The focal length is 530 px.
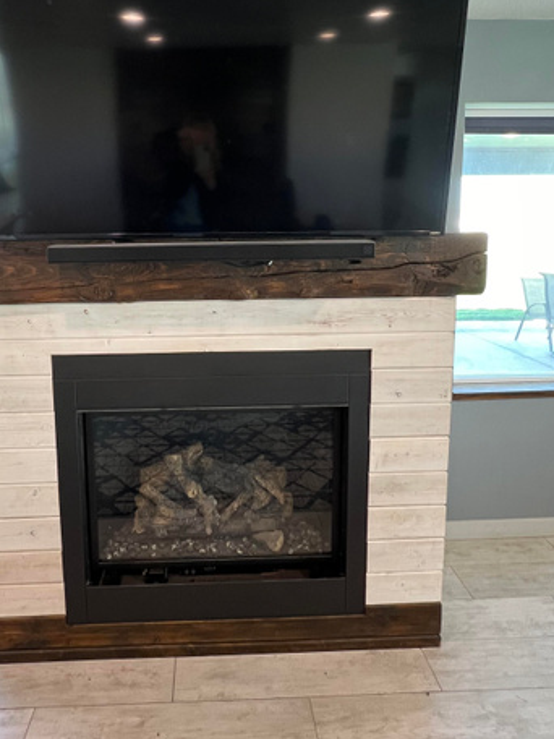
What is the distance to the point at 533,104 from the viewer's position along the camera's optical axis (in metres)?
2.29

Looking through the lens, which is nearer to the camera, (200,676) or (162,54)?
(162,54)

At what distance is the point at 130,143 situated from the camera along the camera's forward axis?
1408 mm

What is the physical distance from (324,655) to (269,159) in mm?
1658

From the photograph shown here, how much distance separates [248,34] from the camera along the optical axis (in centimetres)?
136

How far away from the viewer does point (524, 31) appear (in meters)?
2.15

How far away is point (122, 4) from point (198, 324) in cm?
96

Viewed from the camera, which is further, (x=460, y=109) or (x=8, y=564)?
(x=460, y=109)

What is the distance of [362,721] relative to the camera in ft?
5.86

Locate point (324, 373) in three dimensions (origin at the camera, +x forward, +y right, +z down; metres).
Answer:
(1.79, 0.15, -0.01)

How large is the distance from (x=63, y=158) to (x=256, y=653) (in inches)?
68.6

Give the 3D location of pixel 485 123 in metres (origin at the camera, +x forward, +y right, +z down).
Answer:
(2.40, 0.95, -1.14)

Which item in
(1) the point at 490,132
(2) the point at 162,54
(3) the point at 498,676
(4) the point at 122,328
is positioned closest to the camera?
(2) the point at 162,54

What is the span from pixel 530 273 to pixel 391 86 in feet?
5.27

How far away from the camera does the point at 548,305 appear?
2.82 metres

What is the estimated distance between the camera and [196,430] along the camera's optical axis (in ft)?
6.51

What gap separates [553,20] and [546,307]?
1.33m

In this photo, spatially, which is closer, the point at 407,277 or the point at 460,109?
the point at 407,277

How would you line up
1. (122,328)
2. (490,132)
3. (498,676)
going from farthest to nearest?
(490,132)
(498,676)
(122,328)

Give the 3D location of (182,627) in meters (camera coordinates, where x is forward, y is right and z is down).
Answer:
(1.96, -0.34, 0.85)

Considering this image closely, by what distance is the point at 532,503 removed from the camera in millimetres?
2729

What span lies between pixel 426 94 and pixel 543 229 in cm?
145

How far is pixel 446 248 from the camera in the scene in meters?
1.70
